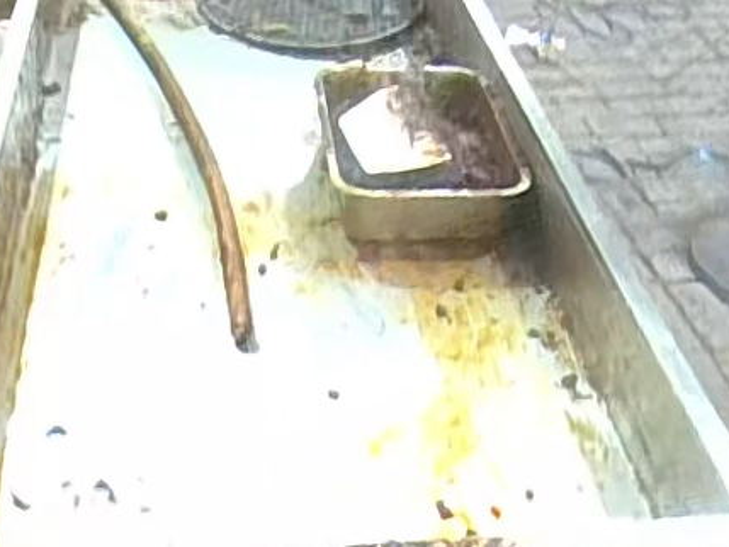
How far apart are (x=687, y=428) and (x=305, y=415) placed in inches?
17.20

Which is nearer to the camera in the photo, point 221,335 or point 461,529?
point 461,529

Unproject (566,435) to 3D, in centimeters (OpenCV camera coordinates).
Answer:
(24.6, 19.7, 120.5)

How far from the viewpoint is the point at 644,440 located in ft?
3.715

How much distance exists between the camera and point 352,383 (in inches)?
48.74

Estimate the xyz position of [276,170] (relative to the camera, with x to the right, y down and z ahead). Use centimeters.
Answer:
(-14.2, -16.6, 160.6)

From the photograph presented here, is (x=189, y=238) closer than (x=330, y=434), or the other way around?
(x=330, y=434)

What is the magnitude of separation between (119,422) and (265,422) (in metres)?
0.167

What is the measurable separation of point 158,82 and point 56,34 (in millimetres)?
258

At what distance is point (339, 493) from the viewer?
1100mm

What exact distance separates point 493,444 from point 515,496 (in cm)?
7.9

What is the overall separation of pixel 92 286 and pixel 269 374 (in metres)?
0.280

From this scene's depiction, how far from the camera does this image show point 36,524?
1.014 meters

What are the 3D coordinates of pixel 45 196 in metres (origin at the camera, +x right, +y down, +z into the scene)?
(-0.478, -0.116, 1.497)

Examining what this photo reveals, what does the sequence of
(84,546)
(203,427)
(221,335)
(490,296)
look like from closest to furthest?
(84,546)
(203,427)
(221,335)
(490,296)

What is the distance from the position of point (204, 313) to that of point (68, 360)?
0.615 feet

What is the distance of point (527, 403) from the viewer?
123.8cm

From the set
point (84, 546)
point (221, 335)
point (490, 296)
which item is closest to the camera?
point (84, 546)

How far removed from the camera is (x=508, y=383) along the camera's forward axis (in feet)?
4.138

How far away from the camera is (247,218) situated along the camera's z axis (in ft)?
4.853

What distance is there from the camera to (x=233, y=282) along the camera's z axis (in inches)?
52.72

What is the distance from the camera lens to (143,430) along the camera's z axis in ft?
3.719
